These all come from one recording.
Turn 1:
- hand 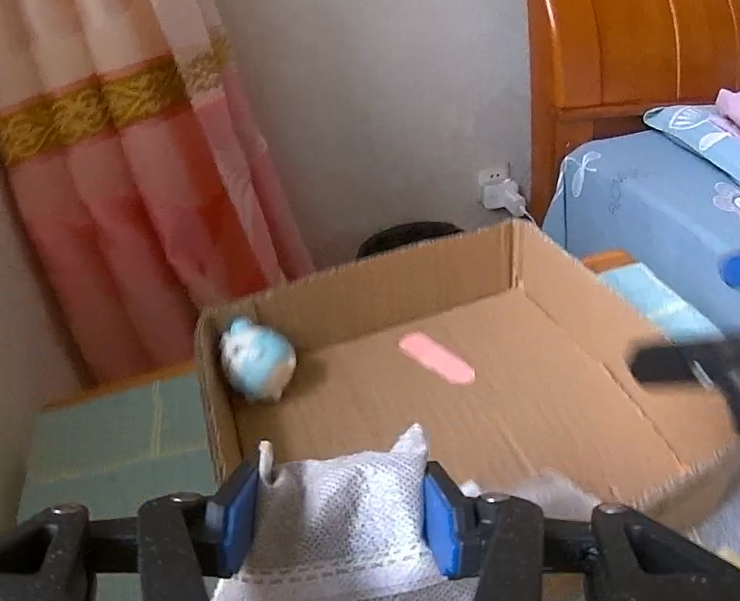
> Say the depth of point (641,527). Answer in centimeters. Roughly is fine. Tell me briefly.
8 cm, roughly.
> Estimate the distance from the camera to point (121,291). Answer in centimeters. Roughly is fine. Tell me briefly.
Close to 62 cm.
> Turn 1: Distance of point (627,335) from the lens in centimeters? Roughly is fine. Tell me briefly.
31 cm or so.
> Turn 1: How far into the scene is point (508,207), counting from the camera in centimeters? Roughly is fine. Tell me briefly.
124 cm or so.
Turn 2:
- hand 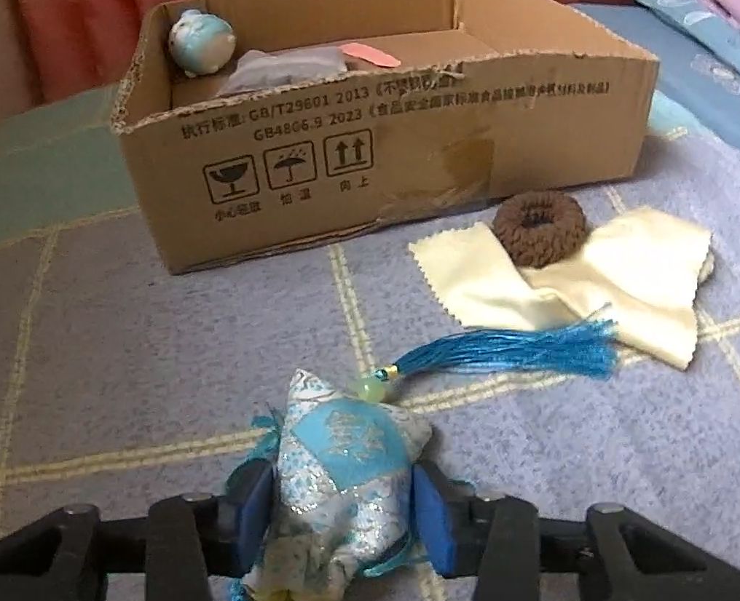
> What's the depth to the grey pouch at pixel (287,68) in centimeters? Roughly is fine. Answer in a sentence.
The depth is 32 cm.
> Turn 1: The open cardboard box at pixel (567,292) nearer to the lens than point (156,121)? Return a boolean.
True
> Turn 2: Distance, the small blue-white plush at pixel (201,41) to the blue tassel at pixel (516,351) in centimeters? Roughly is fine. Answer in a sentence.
It's about 30 cm.
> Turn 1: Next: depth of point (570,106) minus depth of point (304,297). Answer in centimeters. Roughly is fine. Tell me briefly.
Around 61 cm deeper.
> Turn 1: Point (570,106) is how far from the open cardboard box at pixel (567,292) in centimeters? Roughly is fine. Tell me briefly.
About 77 cm, straight-line.
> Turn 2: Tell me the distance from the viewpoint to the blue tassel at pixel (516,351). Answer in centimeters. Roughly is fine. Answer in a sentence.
Its depth is about 20 cm.
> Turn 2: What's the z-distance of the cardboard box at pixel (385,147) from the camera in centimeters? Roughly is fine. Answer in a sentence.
It's about 22 cm away.
